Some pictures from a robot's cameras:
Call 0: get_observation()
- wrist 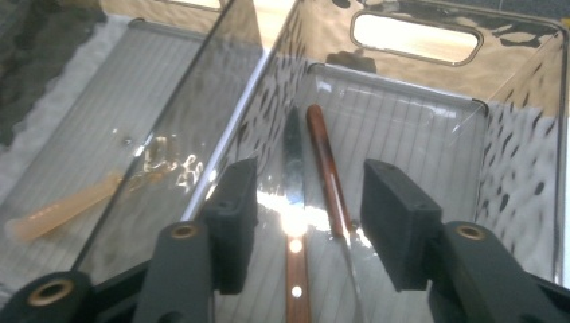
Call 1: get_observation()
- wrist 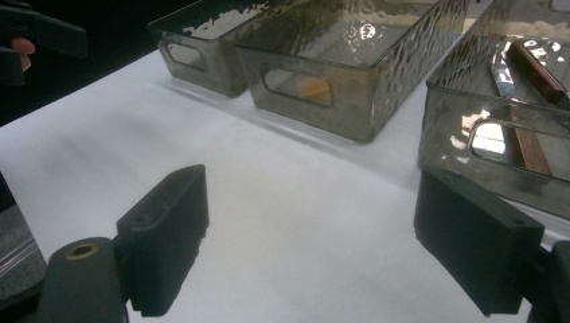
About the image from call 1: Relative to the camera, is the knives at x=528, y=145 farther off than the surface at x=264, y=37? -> no
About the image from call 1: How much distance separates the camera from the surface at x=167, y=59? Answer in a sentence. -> The depth is 16.6 inches.
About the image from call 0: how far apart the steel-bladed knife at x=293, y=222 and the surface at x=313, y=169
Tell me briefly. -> About 1.7 inches.
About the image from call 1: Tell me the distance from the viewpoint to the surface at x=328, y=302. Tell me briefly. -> Roughly 7.0 inches.
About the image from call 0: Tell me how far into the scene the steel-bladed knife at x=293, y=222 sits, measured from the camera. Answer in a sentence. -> The steel-bladed knife at x=293, y=222 sits about 8.1 inches away.
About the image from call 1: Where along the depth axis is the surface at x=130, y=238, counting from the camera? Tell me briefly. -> Looks like 2.5 inches.
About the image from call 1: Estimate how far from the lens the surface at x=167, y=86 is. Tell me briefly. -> 16.9 inches from the camera.
